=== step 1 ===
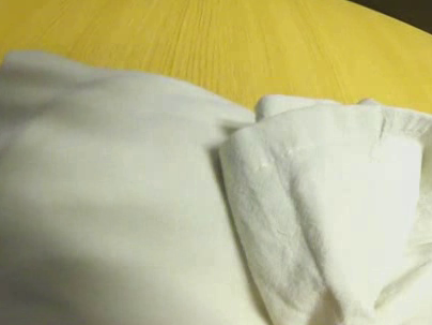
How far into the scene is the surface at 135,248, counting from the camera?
0.129 meters.

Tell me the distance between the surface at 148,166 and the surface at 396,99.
0.289 meters.

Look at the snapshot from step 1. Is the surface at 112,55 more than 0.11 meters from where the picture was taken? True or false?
True.

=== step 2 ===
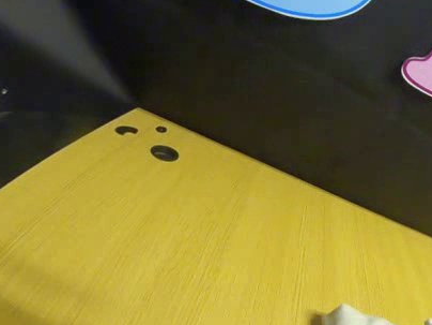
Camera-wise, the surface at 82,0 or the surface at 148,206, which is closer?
The surface at 148,206.

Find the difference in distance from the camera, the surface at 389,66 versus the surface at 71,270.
0.153 meters.

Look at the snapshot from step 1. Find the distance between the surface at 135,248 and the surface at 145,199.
0.024 meters.

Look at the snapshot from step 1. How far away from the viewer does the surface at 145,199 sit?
0.144 meters.

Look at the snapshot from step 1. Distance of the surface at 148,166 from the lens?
0.157 meters.

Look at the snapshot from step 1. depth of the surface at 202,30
0.296 meters.

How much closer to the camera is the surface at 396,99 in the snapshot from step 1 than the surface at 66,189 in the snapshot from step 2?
0.149 meters.

